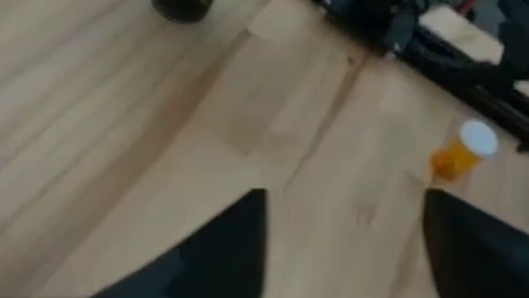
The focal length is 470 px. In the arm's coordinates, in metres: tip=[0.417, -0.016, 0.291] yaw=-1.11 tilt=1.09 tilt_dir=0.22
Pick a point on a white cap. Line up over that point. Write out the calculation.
White cap: pixel (476, 134)
Spot straight below the gripper: below the image
Error right in the image ≈ 0.276 m
Error up in the image ≈ 0.266 m
Image right, in the arm's axes = (cos(yaw), sin(yaw)) = (cos(-1.11), sin(-1.11)) = (0.445, -0.896)
Image up, in the arm's axes = (-sin(yaw), cos(yaw)) = (0.896, 0.445)
Move = error right × image right + error up × image up = 0.276 × (0.445, -0.896) + 0.266 × (0.896, 0.445) = (0.361, -0.129) m
New position = tip + move = (0.417, -0.016) + (0.361, -0.129) = (0.778, -0.145) m
Length of the move = √(0.361² + (-0.129)²) = 0.383 m
Lined up already (within 0.02 m)? 0.383 ≥ 0.02, so no
